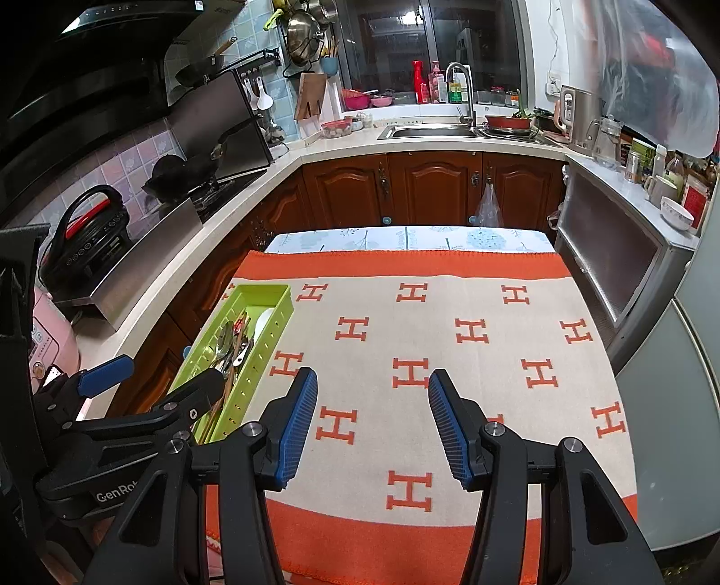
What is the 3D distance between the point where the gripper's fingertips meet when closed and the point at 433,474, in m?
0.190

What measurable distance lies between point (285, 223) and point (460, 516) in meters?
0.974

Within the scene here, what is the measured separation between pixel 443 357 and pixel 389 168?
2.854 feet

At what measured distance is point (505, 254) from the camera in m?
0.488

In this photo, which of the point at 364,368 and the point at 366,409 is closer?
the point at 366,409

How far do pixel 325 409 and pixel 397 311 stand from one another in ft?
0.602

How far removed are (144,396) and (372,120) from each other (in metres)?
1.575

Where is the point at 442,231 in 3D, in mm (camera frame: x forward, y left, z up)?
(581, -153, 171)

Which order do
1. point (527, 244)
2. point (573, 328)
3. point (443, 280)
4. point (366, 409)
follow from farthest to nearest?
1. point (527, 244)
2. point (443, 280)
3. point (573, 328)
4. point (366, 409)

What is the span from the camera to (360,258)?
0.535m

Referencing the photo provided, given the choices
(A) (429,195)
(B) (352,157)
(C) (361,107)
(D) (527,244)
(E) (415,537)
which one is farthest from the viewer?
(C) (361,107)

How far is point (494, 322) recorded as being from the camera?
38.0cm

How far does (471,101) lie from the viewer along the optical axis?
1033 mm

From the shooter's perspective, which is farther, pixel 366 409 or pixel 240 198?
pixel 240 198

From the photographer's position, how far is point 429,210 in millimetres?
1086

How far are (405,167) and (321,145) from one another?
0.415m

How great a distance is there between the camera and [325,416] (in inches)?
12.32

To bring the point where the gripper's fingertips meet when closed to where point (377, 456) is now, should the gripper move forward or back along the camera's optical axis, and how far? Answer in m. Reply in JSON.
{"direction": "forward", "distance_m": 0.141}

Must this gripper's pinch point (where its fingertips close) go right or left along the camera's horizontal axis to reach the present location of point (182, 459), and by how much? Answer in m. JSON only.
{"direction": "left", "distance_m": 0.058}

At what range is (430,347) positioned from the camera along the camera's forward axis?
1.203ft

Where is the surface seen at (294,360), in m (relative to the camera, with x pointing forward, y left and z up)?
(0.379, 0.112, -0.073)

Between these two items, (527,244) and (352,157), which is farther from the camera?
(352,157)

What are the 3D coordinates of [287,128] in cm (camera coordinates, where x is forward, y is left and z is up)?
(103.6, 39.8, 84.1)

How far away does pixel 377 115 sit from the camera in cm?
125.7

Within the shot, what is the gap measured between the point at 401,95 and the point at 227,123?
972 mm

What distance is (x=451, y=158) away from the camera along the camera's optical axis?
90.4cm

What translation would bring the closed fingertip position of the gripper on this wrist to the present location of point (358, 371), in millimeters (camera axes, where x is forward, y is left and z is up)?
(225, 20, -44)
